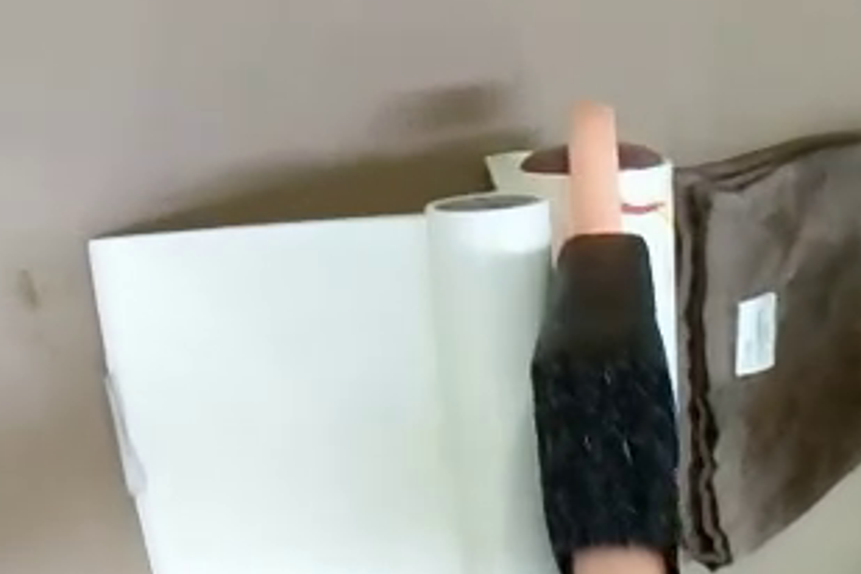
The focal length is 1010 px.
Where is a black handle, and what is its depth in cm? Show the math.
Position in the image: (606, 519)
Edges: (546, 510), (679, 497)
Size in the image = √((679 − 546)² + (510 − 497)²) = 134 px
Actual size ≈ 2.0 cm
Depth = focal length × actual size / size in the image = 1010 × 2.0 / 134 = 15.1 cm
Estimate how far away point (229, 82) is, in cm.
24.0
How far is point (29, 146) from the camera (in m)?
0.207
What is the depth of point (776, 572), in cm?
47.1
